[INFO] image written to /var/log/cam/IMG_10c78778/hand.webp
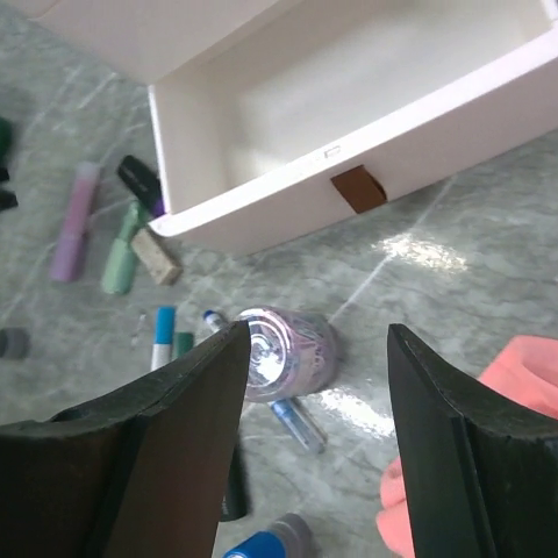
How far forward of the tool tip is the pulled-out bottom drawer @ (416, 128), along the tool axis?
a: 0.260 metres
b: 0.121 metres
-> b
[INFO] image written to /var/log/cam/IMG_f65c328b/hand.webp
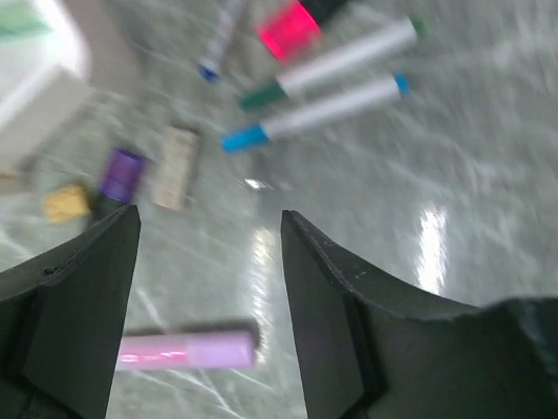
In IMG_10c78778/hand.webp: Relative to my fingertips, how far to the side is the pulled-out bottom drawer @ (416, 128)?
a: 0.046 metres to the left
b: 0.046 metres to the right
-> b
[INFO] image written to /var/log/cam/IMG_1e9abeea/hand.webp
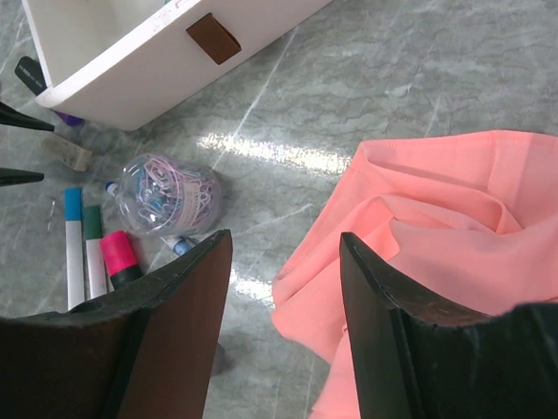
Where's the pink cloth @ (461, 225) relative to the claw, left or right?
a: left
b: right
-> b
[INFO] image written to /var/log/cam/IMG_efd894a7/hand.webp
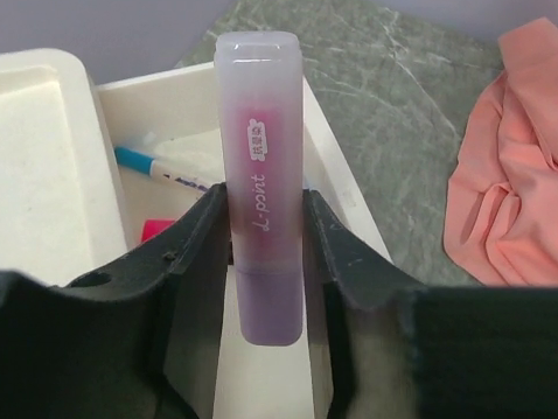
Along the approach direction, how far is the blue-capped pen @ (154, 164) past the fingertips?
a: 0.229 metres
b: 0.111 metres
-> b
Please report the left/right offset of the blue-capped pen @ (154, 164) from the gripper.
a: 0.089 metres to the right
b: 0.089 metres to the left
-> b
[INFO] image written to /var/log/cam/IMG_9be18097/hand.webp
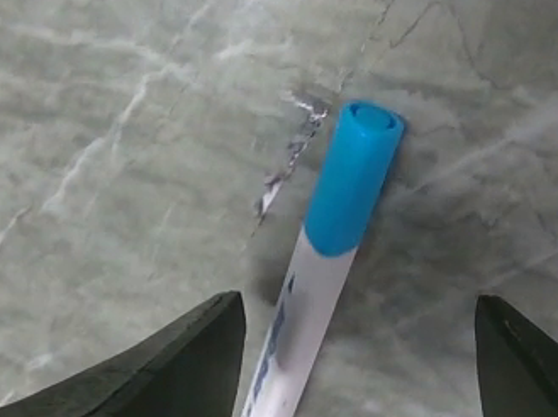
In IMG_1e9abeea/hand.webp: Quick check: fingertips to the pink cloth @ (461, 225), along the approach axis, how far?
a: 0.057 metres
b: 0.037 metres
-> b
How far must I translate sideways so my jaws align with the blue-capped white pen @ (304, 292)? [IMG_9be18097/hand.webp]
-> 0.011 metres to the left
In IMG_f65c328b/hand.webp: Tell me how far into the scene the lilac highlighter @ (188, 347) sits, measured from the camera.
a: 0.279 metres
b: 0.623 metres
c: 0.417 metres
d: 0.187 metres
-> a
